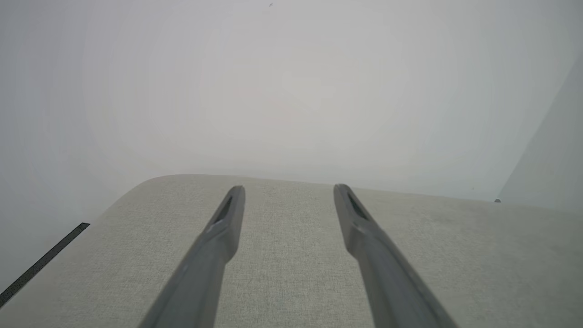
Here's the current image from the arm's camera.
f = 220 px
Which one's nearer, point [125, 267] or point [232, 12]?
Point [125, 267].
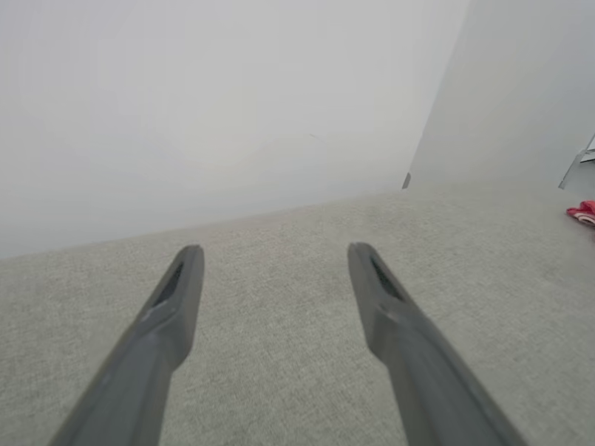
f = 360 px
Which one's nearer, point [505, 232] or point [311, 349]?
Point [311, 349].
